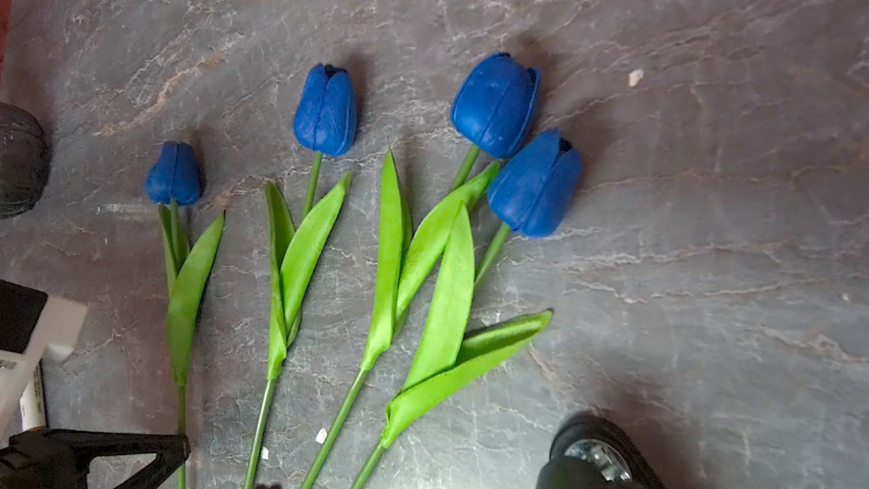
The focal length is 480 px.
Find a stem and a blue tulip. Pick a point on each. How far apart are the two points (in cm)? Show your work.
Stem: pixel (373, 460), depth: about 25.0 cm
Blue tulip: pixel (327, 112), depth: about 25.6 cm
Offset across the image: about 17.3 cm
Depth offset = 25.6 - 25.0 = 0.6 cm
Total distance = sqrt(offset across the image^2 + depth offset^2) = sqrt(17.3^2 + 0.6^2) = 17.3 cm
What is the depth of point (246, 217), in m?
0.321
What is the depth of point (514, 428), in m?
0.224
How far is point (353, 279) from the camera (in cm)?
27.5
